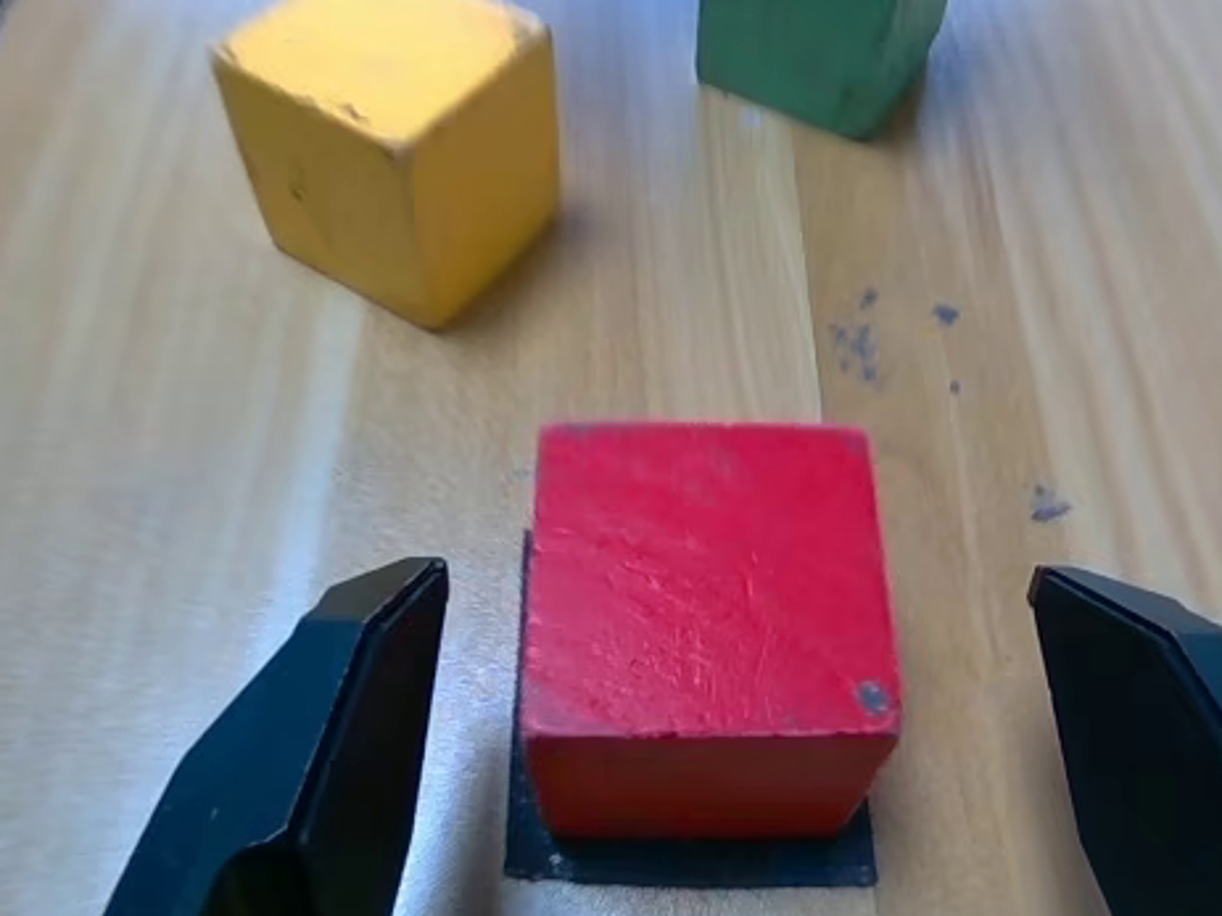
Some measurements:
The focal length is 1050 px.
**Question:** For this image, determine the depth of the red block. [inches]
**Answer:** 4.4 in.

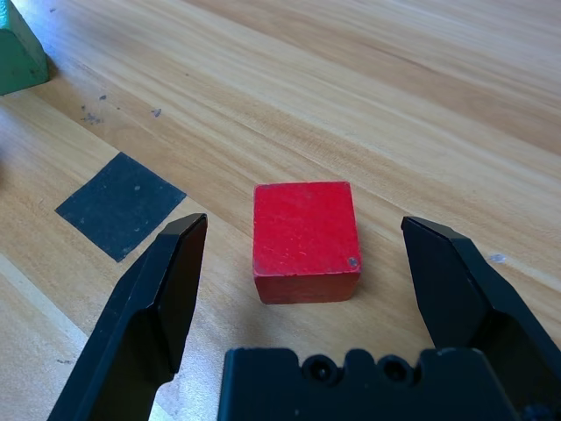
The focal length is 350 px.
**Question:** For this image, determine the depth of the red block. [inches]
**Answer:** 5.1 in.

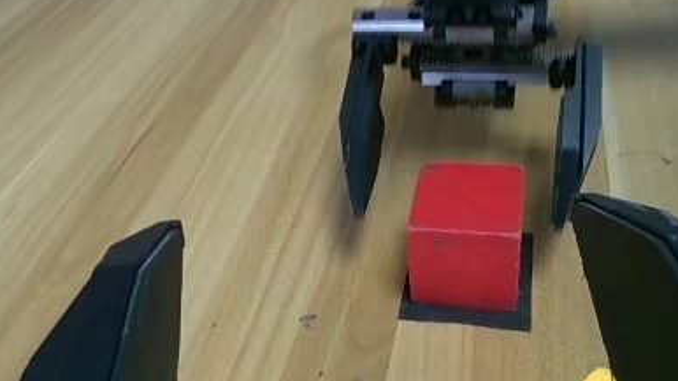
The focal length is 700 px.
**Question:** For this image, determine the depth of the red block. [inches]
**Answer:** 9.5 in.

